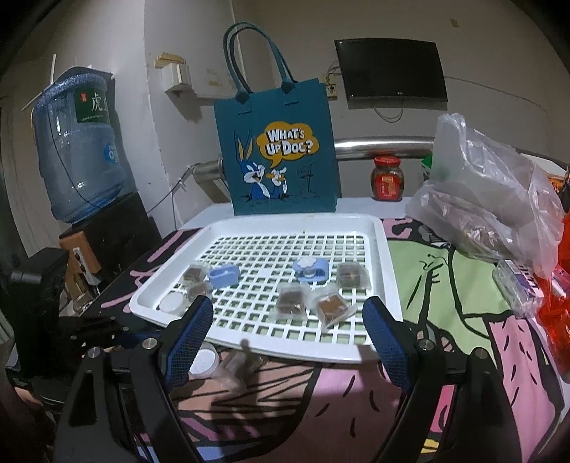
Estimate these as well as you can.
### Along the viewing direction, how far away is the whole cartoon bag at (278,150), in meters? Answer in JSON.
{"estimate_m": 0.466}

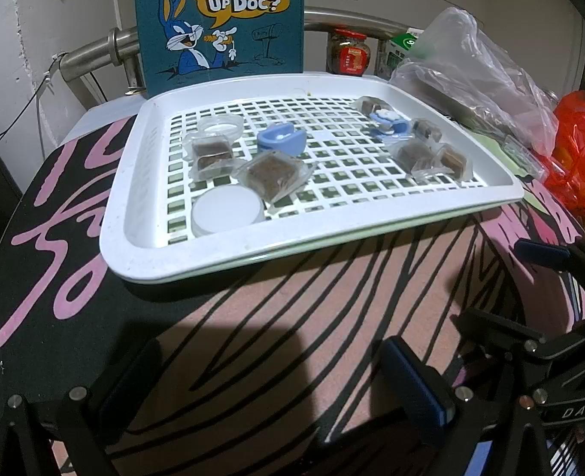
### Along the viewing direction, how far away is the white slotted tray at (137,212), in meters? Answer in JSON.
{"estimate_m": 0.120}

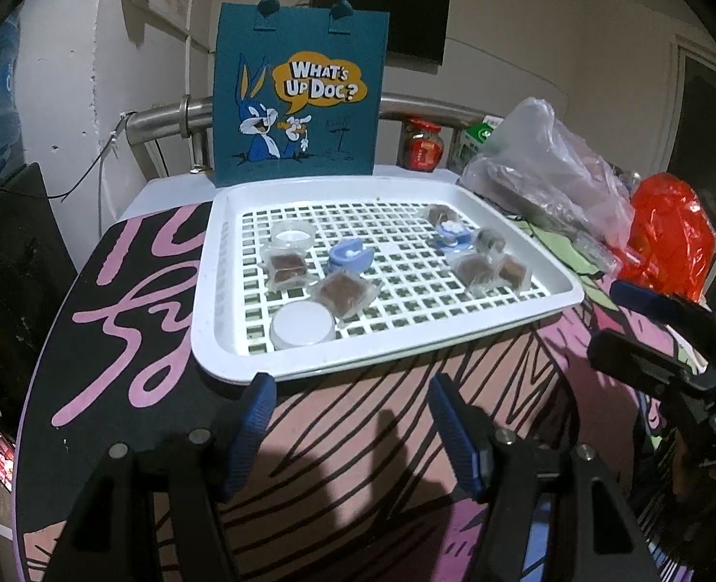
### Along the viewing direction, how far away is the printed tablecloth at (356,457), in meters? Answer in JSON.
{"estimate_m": 0.131}

